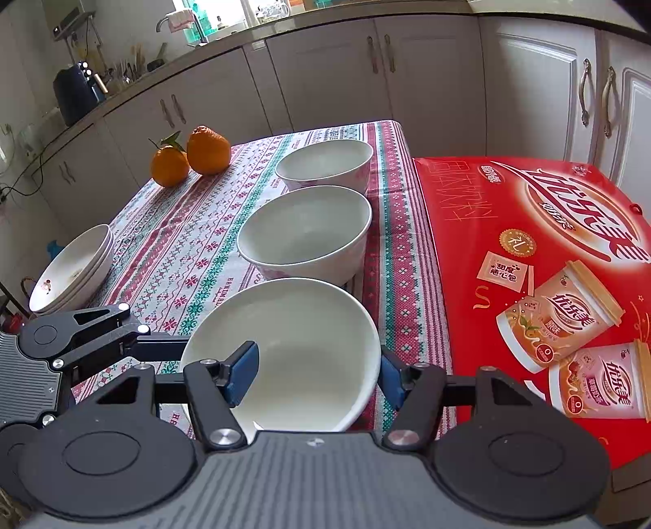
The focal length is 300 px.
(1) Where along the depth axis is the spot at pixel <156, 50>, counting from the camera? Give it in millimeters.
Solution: 1127 mm.
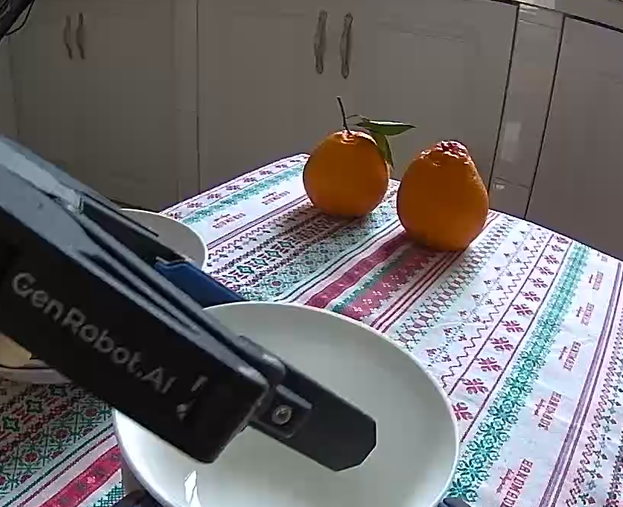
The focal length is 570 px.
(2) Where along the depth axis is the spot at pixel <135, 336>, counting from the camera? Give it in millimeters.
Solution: 90 mm.
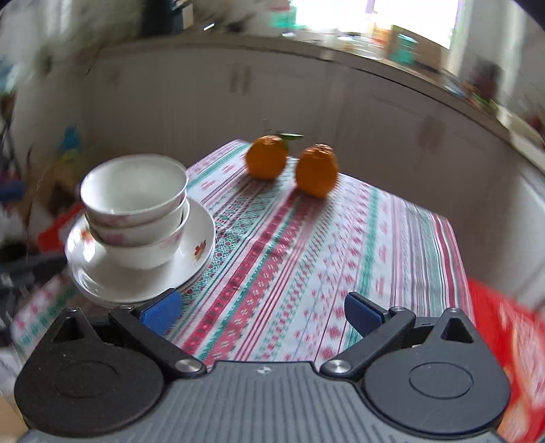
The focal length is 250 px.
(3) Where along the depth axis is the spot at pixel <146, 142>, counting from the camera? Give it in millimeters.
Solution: 1311 mm.
